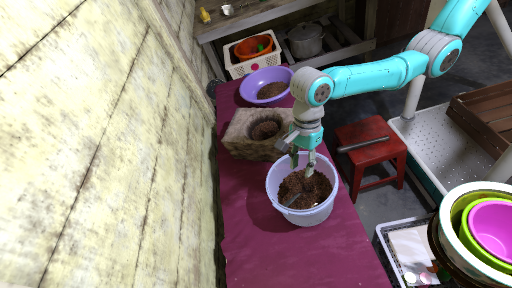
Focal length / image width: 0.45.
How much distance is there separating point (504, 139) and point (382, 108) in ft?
2.595

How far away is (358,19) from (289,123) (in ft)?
6.609

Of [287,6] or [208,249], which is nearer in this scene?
[208,249]

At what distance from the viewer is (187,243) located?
0.675m

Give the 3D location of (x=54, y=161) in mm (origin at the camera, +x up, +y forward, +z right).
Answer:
(-27, 360, -306)

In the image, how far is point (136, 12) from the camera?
2.582ft

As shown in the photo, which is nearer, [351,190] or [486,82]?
[351,190]

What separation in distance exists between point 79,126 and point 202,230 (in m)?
0.510

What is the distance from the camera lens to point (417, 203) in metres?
1.265

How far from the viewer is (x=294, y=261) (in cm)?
67.7

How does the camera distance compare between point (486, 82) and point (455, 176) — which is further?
point (486, 82)

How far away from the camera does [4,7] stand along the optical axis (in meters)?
0.352

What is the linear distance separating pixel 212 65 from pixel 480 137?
64.70 inches

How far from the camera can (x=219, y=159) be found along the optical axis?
100.8 centimetres

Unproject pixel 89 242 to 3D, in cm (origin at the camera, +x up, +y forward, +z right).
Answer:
(-15.7, 37.8, -26.6)

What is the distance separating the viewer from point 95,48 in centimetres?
53.0

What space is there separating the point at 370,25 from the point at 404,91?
553mm

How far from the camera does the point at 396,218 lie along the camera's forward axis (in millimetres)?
1246

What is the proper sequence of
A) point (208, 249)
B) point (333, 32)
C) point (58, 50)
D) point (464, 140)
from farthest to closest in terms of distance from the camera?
point (333, 32)
point (464, 140)
point (208, 249)
point (58, 50)

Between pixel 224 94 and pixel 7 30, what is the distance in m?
0.985

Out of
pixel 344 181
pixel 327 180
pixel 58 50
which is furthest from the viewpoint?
pixel 344 181

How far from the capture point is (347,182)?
4.281 ft

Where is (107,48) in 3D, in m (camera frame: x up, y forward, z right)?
(0.231, 0.573, -0.360)
